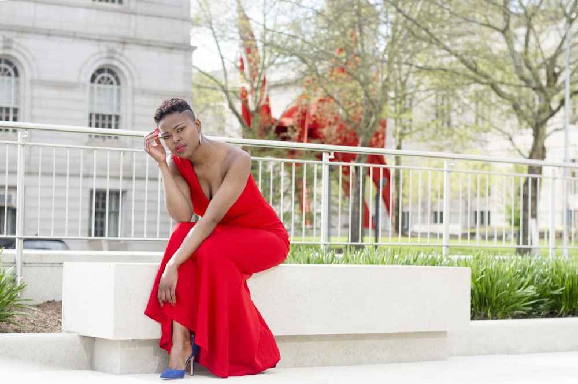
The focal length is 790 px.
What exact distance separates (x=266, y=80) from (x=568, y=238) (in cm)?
1896

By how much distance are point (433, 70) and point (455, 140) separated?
337 inches

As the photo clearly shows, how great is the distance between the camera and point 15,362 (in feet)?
15.6

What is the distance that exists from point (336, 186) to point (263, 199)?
665 inches

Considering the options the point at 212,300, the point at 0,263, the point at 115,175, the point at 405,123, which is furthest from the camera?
the point at 405,123

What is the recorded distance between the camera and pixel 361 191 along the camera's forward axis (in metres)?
9.27

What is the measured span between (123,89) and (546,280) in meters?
25.9

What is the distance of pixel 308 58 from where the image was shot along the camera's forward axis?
22484mm

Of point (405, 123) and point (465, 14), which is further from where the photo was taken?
point (405, 123)

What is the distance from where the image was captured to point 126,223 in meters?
22.5

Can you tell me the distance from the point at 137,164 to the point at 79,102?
608cm

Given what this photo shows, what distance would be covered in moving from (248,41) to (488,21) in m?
8.35

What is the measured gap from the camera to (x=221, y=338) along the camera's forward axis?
4.54 m

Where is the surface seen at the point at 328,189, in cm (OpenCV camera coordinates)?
(40, -2, 804)

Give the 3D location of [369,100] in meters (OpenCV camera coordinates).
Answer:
(2.29, -2.60, 22.50)

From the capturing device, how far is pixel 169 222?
336 inches

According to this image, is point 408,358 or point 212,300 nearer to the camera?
point 212,300

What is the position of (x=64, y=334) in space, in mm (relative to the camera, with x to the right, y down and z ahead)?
(-1413, 898, 4980)

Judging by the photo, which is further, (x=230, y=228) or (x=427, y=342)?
(x=427, y=342)

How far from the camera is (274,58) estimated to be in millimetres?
27250

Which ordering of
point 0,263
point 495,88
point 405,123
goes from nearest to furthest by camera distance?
point 0,263 < point 495,88 < point 405,123

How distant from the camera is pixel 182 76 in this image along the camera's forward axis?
31688mm

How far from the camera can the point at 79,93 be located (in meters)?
30.1
